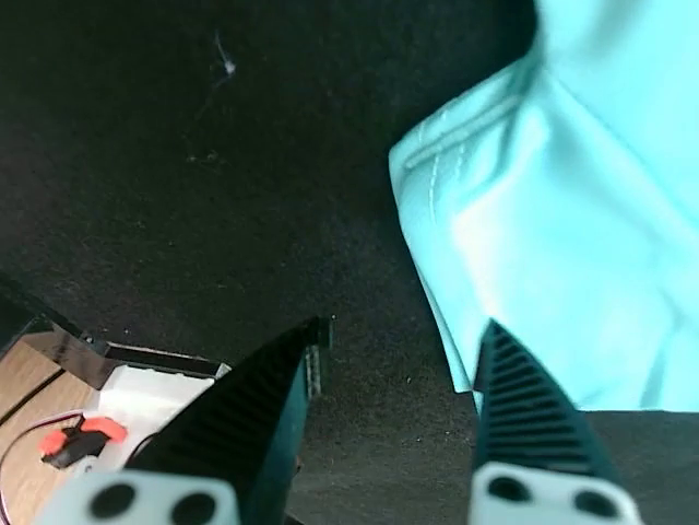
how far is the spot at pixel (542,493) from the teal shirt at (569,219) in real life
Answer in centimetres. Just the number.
8.9
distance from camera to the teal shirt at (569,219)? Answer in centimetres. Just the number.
14.2
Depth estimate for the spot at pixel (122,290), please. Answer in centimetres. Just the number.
20.8
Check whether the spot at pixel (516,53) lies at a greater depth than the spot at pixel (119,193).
No.
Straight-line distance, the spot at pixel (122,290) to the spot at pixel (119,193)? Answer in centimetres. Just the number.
5.3
